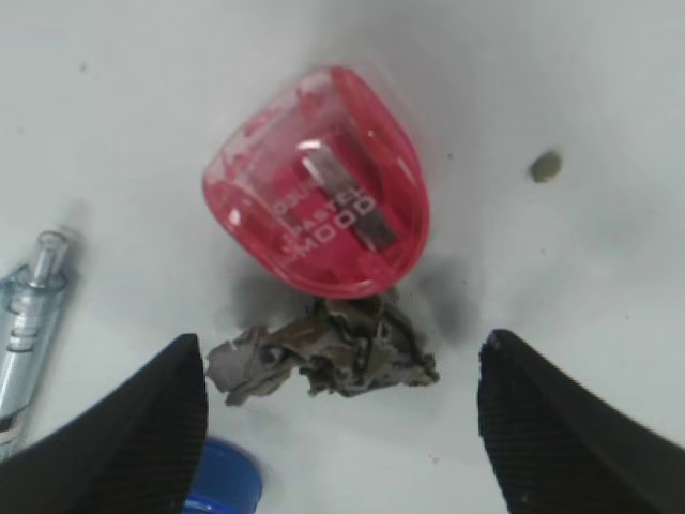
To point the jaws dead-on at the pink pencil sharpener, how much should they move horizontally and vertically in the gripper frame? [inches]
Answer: left 0.2 inches, up 1.7 inches
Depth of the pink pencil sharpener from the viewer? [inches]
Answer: 3.7 inches
